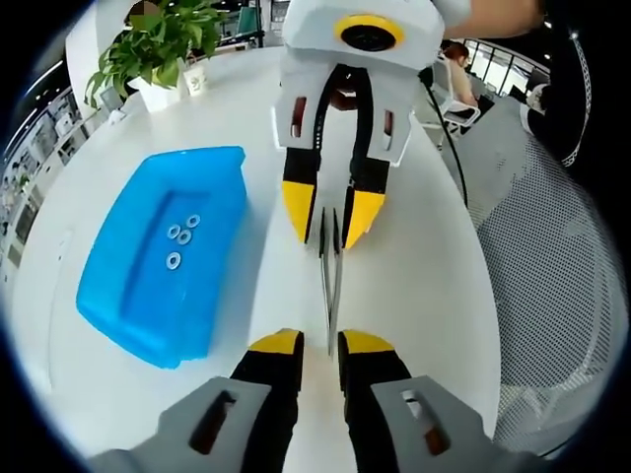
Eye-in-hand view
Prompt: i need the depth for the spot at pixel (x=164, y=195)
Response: 181 mm

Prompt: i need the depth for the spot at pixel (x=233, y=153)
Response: 151 mm

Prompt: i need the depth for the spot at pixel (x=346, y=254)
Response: 167 mm

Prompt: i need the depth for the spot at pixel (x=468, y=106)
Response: 1183 mm

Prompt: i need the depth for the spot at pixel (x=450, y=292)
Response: 153 mm

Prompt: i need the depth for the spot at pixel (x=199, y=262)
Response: 110 mm

